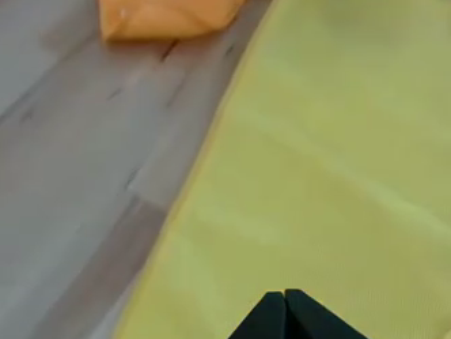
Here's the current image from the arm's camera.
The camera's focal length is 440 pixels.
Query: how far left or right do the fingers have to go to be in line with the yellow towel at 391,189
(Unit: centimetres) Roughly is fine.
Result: right 9
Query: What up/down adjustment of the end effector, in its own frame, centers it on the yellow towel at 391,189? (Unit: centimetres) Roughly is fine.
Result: down 2
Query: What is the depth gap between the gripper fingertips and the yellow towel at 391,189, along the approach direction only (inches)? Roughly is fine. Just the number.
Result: 8
